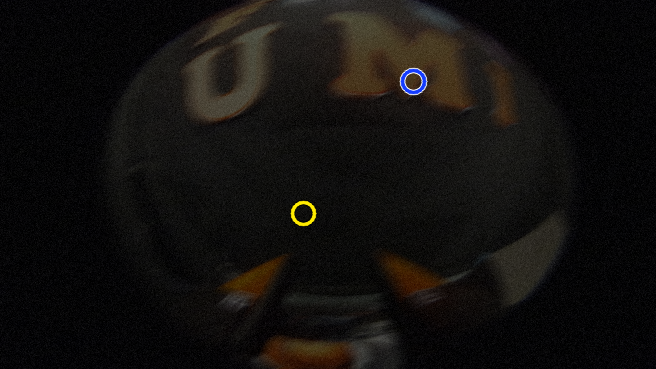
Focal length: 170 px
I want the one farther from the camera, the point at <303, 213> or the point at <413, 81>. The point at <303, 213>, I'd say.
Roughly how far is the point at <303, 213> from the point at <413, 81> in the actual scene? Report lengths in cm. They're about 51.3cm apart.
